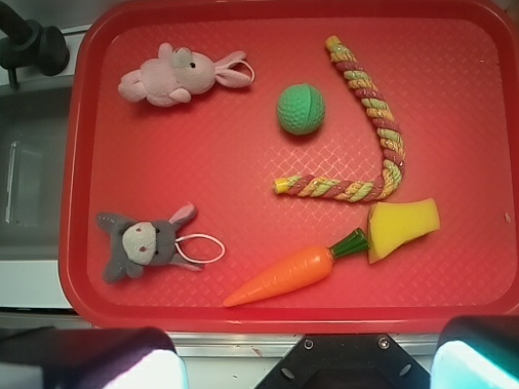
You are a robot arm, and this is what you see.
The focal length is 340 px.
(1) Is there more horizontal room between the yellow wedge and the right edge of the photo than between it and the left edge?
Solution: No
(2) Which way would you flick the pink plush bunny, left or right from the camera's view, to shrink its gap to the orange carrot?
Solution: Right
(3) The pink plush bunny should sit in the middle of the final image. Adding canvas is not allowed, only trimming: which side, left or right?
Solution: Right
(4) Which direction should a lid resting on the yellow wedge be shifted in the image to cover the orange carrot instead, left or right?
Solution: Left
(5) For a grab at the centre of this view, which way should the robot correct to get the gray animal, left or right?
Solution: Left
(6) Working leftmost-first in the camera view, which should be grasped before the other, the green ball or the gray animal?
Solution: The gray animal
